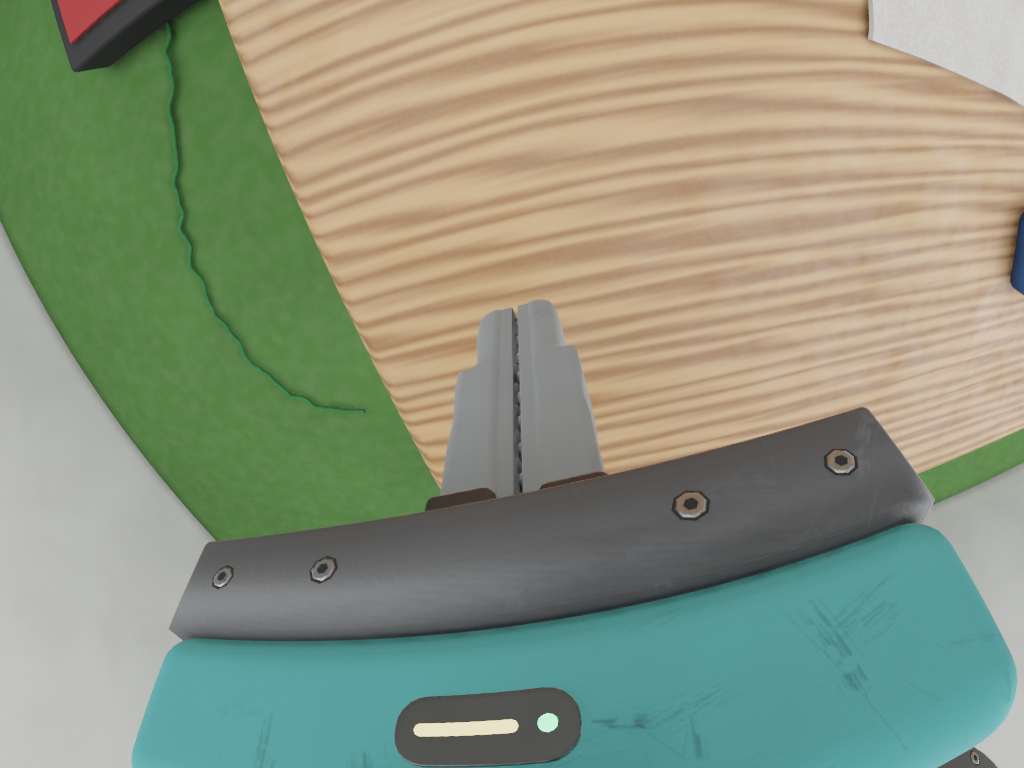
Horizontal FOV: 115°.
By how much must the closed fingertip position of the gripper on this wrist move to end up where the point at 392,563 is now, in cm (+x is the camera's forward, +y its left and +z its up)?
(-8.8, 1.9, -3.9)

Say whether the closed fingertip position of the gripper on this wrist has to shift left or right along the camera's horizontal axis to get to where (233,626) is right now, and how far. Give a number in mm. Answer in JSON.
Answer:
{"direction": "left", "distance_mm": 44}

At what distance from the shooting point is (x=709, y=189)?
0.293 metres

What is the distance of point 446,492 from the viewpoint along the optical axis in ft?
0.297

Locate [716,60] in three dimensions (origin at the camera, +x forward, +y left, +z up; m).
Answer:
(0.245, -0.123, 0.194)

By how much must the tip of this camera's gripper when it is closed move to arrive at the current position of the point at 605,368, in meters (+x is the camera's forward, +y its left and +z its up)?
(0.221, -0.066, -0.004)

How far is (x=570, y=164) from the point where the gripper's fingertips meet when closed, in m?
0.183

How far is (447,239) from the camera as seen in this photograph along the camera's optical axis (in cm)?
31.5

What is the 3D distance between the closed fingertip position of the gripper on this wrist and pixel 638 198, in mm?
194

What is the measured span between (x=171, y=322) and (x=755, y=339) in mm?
1381

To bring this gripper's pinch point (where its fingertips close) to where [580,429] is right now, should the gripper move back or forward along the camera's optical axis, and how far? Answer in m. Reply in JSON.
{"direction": "back", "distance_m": 0.058}

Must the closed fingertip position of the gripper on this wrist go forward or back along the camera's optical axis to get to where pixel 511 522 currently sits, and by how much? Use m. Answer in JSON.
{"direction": "back", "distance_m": 0.088}

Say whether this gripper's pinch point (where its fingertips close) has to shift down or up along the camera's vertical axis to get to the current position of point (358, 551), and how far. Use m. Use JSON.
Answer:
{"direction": "down", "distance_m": 0.039}

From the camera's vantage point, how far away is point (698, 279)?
1.084 feet

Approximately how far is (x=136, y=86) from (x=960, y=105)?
1.413 metres

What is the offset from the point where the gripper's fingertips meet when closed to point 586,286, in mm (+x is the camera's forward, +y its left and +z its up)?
(183, -46, 50)

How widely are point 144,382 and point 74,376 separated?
29.0cm

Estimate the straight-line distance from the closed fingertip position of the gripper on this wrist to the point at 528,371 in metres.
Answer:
0.038

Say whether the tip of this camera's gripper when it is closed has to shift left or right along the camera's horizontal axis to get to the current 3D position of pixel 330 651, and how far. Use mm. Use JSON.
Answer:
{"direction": "left", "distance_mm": 26}

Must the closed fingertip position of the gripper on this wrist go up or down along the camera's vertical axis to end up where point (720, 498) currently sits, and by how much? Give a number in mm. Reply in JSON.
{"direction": "down", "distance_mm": 29}
